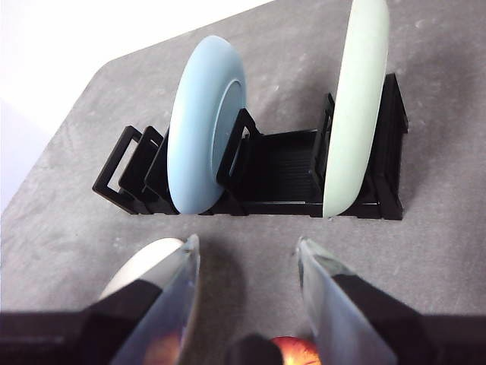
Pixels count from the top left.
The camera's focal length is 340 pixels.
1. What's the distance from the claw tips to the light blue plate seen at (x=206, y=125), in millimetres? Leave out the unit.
203
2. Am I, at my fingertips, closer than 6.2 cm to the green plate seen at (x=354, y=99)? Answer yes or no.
No.
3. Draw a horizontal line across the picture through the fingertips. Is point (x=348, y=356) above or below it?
Below.
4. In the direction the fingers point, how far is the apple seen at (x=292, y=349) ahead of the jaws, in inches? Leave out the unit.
3.1
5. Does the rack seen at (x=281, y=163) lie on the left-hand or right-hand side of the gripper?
right
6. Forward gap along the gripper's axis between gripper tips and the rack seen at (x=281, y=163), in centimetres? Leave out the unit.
30.8
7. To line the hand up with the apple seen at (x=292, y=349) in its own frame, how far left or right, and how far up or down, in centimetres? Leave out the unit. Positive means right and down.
+3.3, +13.7
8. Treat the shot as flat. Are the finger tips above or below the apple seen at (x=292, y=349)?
Above.
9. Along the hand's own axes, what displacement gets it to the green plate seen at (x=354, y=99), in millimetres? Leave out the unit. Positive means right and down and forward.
+67, -42, +107
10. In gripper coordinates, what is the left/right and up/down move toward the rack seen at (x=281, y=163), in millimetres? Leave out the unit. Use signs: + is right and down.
+43, +67
